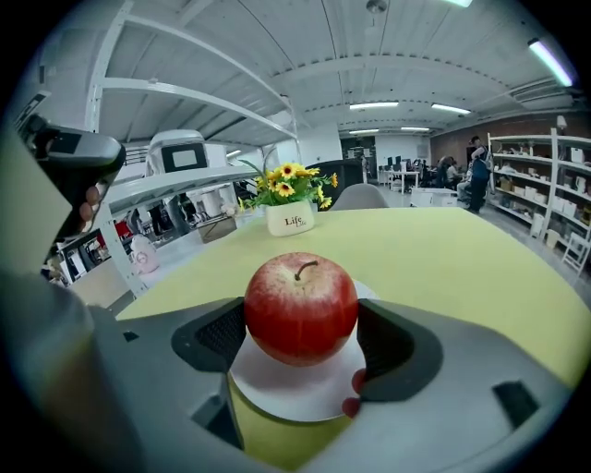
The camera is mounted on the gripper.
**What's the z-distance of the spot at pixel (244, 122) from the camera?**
Roughly 36.2 inches

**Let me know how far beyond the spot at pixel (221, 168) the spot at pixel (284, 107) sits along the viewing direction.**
Roughly 31.4 inches

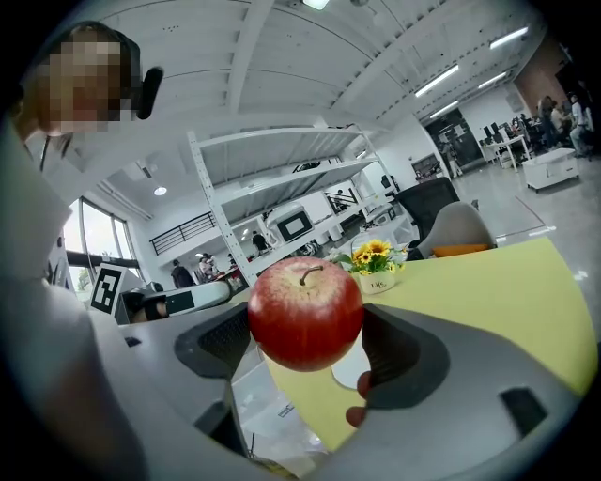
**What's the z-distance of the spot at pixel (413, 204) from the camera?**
Roughly 38.8 inches

